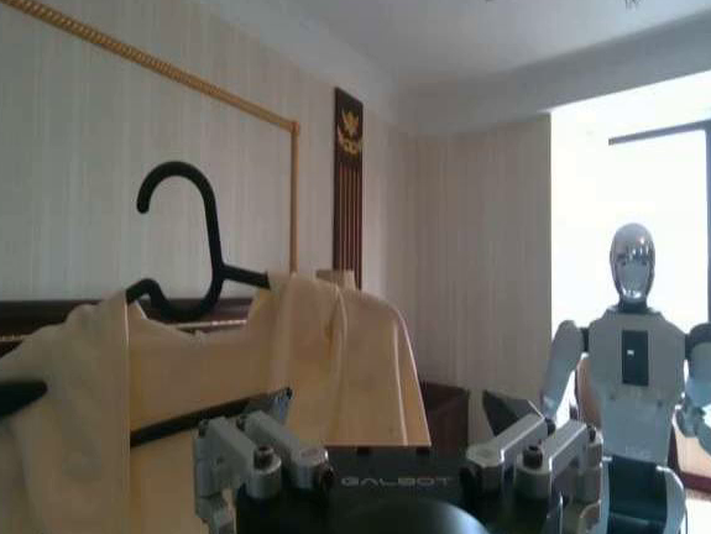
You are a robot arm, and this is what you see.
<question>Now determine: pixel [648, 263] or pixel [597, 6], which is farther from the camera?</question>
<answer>pixel [597, 6]</answer>
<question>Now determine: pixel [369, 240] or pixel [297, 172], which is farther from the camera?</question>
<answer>pixel [369, 240]</answer>
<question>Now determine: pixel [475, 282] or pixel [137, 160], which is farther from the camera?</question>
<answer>pixel [475, 282]</answer>
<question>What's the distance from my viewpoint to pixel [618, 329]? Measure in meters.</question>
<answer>1.42 m</answer>
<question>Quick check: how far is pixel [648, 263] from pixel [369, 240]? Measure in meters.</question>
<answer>1.98 m</answer>
